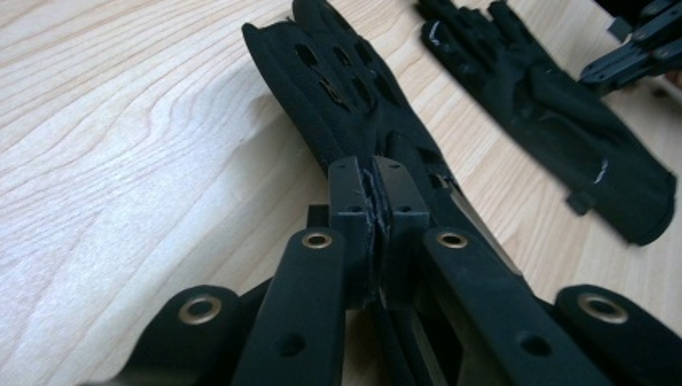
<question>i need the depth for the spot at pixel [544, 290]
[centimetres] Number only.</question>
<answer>17.6</answer>
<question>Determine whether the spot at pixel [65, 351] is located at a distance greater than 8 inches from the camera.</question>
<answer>no</answer>
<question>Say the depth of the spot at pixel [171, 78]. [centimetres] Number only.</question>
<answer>15.3</answer>
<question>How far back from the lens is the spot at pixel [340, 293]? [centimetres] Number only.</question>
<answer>6.2</answer>
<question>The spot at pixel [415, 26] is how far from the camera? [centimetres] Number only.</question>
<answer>23.4</answer>
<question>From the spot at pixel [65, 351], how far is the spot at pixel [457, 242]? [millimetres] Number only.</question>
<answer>117</answer>
